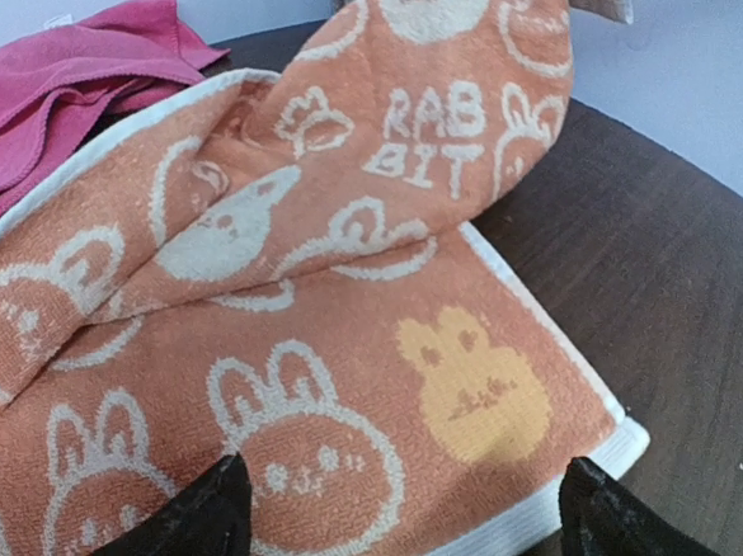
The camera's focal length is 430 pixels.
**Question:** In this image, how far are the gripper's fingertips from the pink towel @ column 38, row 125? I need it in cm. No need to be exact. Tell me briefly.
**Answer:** 27 cm away.

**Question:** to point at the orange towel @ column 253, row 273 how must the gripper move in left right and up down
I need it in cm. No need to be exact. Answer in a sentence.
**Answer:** Shift 5 cm left and 3 cm up.

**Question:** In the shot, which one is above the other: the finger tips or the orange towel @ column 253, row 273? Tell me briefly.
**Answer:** In the shot, the orange towel @ column 253, row 273 is above the finger tips.

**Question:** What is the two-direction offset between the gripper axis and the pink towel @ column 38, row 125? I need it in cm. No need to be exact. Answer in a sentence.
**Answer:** You'd move 21 cm left and 9 cm up.

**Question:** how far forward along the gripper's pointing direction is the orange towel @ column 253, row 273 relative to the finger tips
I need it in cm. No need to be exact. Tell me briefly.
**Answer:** 6 cm along the approach axis.

